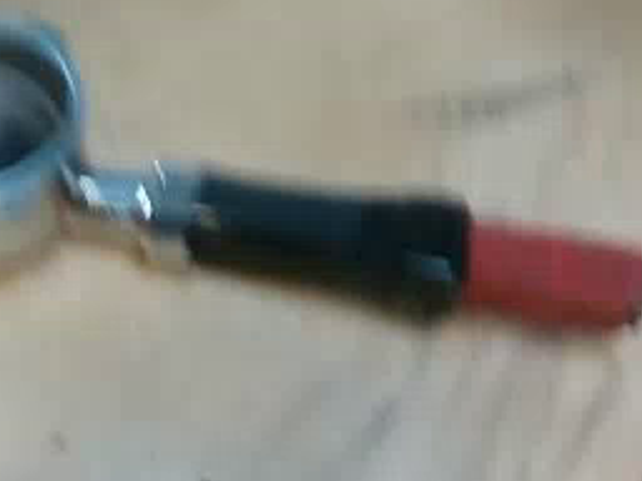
Operator: What's the length of the vector from the holder near (254, 224) to pixel (61, 341) in inches? Reply in plain English.
Robot: Measured in 3D, the distance from the holder near (254, 224) to pixel (61, 341) is 2.2 in.
Operator: Pixel (515, 216) is how far from the camera in inches? Reply in plain English.
Robot: The camera is separated from pixel (515, 216) by 16.9 in.
Operator: Which one's further back, pixel (206, 118) or pixel (344, 467)? Reply in plain English.
Robot: Of the two, pixel (206, 118) and pixel (344, 467), the farther is pixel (206, 118).
Operator: In terms of depth, which comes first from the camera: pixel (61, 341) or pixel (532, 11)? Reply in plain English.
Robot: Comparing how far pixel (61, 341) and pixel (532, 11) are from the camera, the nearer is pixel (61, 341).
